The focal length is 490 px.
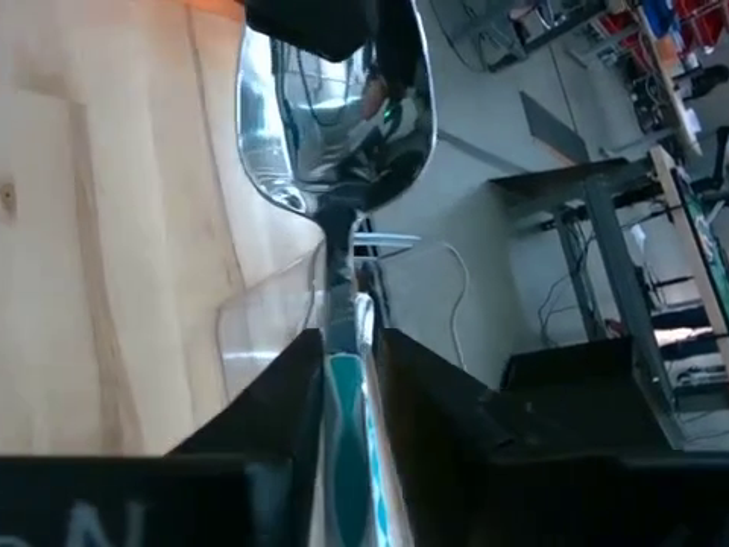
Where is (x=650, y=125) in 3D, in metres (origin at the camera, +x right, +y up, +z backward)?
(3.525, 1.838, -6.433)

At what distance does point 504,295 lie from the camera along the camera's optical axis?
273.2 cm

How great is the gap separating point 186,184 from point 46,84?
103 mm

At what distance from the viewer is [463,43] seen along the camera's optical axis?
3.31 meters

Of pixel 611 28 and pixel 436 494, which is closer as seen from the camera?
pixel 436 494

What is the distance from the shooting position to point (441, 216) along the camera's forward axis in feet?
8.06

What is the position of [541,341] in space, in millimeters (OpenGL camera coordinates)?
(993, -383, -2909)

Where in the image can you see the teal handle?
(345,380)

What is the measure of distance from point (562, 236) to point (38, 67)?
3142mm

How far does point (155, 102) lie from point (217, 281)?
0.446ft

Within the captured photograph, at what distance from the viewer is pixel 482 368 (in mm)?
2345

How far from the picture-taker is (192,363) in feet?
1.00

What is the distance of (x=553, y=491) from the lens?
0.05 metres

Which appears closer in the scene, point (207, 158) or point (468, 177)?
point (207, 158)

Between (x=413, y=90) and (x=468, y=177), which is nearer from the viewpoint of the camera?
(x=413, y=90)

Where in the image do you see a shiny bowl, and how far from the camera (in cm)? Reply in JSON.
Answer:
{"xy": [333, 139], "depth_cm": 11.6}

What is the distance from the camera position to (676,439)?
225.3 cm

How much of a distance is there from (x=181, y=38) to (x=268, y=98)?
31.5 centimetres

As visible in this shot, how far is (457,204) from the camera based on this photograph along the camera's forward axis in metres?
2.62
